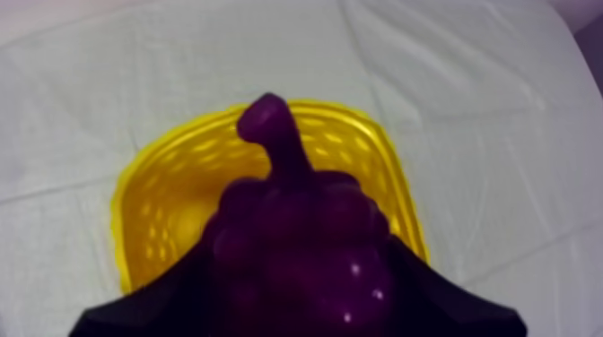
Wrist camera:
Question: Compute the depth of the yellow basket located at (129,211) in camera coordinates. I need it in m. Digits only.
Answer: 0.184

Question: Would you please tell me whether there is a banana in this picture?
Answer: No, there is no banana in view.

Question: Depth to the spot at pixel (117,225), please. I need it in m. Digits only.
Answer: 0.170

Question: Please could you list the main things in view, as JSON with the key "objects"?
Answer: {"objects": ["purple toy bunch of grapes", "yellow basket", "white sheet-like surface", "dark gripper jaws"]}

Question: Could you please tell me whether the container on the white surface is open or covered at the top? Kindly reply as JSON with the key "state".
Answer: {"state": "open"}

